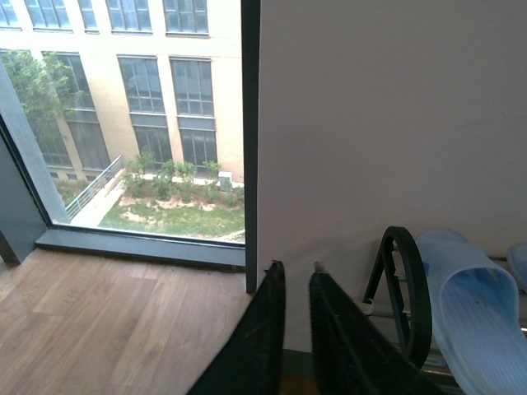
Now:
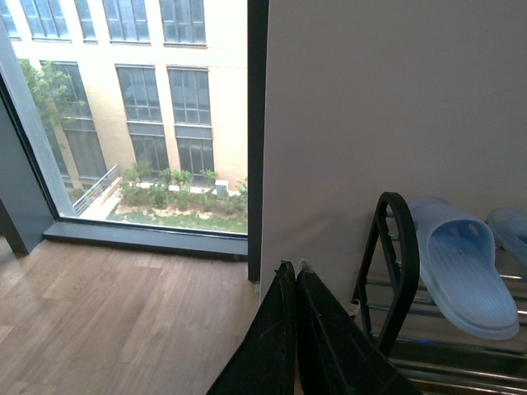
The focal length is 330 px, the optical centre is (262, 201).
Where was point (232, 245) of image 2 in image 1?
[230, 255]
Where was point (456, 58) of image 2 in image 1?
[478, 78]
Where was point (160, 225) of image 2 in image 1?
[157, 232]
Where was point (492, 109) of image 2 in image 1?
[517, 134]
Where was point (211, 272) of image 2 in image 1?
[208, 284]
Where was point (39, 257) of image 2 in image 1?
[30, 267]
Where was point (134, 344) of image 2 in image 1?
[127, 364]
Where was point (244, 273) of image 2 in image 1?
[242, 285]
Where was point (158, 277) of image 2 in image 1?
[153, 290]
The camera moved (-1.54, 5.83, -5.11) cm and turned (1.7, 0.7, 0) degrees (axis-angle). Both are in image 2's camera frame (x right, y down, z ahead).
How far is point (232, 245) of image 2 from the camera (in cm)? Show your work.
In image 1: (230, 255)
Lens distortion: small
Corrected for the turn = (230, 255) rotated by (-1.7, -0.7, 0) degrees = (226, 265)
Shift in y = 265 - 245 = 20 px
Pixels from centre = 265 - 201 = 64 px
Depth = (focal length · move down - pixels from centre · move ahead) / shift = (330 · 5.83 - 64 · (-5.11)) / 20 = (1923.9 - (-327.04)) / 20 = 2250.94 / 20 = 112.5 cm
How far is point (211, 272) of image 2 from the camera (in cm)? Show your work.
In image 1: (208, 284)
Lens distortion: small
Corrected for the turn = (208, 284) rotated by (-1.7, -0.7, 0) degrees = (203, 295)
Shift in y = 295 - 272 = 23 px
Pixels from centre = 295 - 201 = 94 px
Depth = (focal length · move down - pixels from centre · move ahead) / shift = (330 · 5.83 - 94 · (-5.11)) / 23 = (1923.9 - (-480.34)) / 23 = 2404.24 / 23 = 104.5 cm
